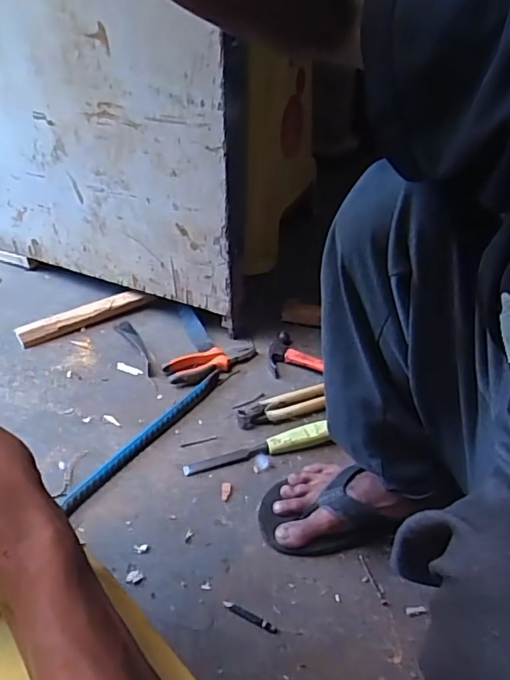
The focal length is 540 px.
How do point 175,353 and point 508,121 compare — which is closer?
point 508,121

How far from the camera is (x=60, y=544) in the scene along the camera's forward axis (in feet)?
0.820

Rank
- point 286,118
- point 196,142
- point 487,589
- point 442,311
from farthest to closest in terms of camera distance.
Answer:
1. point 286,118
2. point 196,142
3. point 442,311
4. point 487,589

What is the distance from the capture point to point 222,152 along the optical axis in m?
0.745

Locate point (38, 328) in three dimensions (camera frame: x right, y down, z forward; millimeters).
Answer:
(-371, -20, 921)

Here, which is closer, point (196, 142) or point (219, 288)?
point (196, 142)

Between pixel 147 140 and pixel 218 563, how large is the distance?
586mm

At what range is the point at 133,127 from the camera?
779 mm

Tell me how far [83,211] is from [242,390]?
1.348 ft

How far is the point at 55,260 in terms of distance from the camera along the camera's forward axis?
103.3 cm

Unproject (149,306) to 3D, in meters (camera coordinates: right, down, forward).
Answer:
(-0.195, -0.062, 0.995)

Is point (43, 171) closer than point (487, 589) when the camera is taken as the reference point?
No

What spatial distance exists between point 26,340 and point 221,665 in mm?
602

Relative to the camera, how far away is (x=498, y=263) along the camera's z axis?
1.047 ft

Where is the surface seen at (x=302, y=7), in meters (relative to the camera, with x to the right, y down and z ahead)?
(0.032, -0.221, 0.357)

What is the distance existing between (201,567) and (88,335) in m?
0.480

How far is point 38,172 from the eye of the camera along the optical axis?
0.914 meters

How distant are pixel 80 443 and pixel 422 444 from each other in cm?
46.9

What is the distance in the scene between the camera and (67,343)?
928 mm

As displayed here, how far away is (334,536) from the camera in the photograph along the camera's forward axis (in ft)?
2.131

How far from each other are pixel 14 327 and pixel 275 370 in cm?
47.2

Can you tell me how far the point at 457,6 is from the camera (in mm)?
289

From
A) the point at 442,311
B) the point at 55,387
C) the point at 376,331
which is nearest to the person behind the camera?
the point at 442,311
